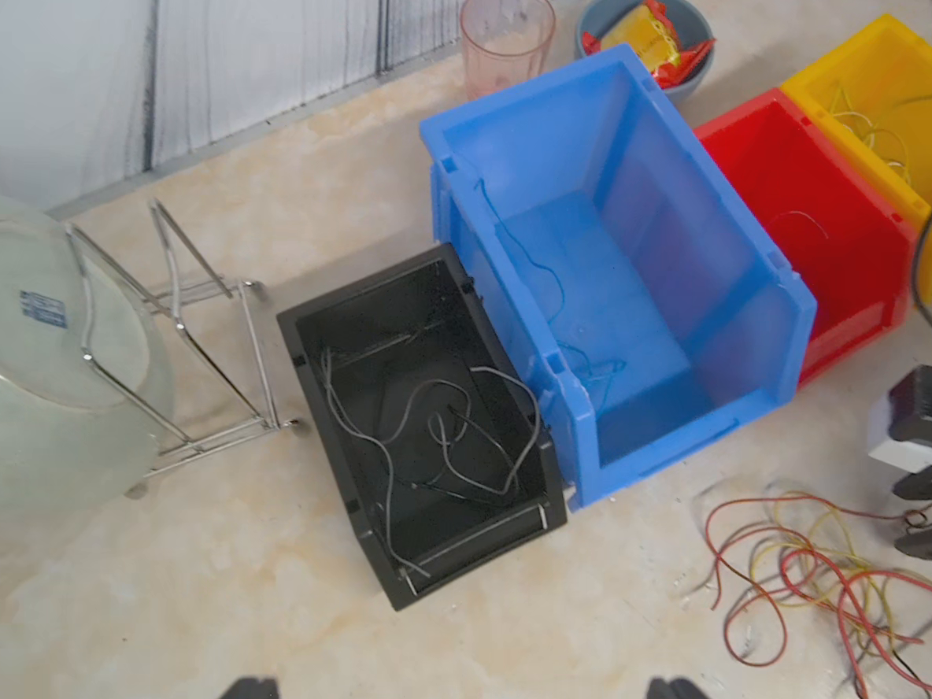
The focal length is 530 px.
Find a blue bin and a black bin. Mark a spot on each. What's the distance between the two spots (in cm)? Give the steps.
Blue bin: pixel (650, 308), depth ≈ 40.1 cm
Black bin: pixel (398, 331), depth ≈ 39.0 cm
Gap in the image plane ≈ 19.1 cm
Depth gap = 40.1 - 39.0 = 1.1 cm
Distance = sqrt(gap in the image plane^2 + depth gap^2) = sqrt(19.1^2 + 1.1^2) = 19.1 cm
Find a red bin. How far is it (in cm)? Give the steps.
Position in the image: (845, 238)
Opposite edges: (767, 91), (872, 339)
Apparent size = sqrt((872 - 767)^2 + (339 - 91)^2) = 269 px
Real size ≈ 17.7 cm
Depth = focal length * real size / apparent size = 530 * 17.7 / 269 = 34.9 cm
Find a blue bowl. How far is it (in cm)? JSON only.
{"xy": [603, 12], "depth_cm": 45.9}
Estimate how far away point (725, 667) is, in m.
0.333
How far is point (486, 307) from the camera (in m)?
0.346
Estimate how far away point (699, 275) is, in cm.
34.3
